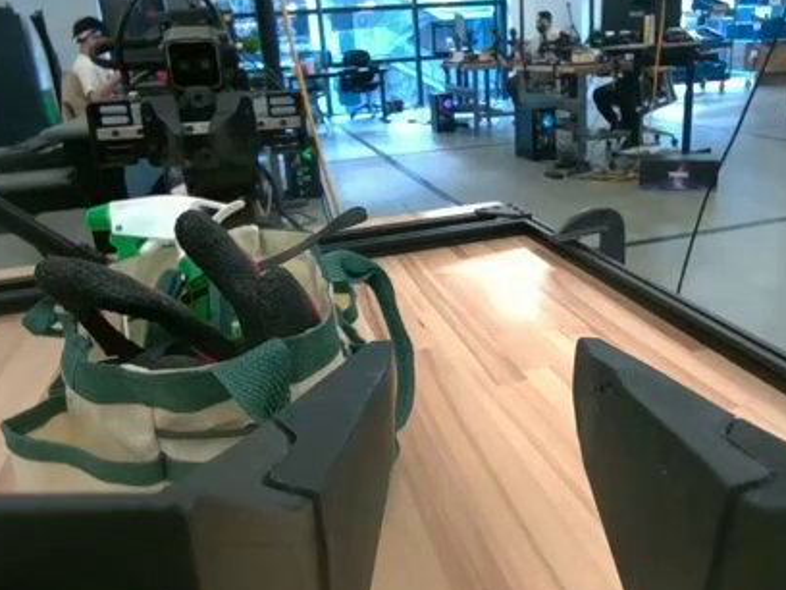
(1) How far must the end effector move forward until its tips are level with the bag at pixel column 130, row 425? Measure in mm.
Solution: 94 millimetres ahead.
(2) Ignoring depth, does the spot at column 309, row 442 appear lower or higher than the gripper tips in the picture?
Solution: The spot at column 309, row 442 is lower in the picture.
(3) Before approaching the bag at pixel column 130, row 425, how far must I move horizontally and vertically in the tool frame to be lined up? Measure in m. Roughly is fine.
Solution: It's 0.12 metres to the left and 0.08 metres down.
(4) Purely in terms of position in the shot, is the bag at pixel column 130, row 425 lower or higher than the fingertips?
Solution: In the shot, the bag at pixel column 130, row 425 appears lower than the fingertips.
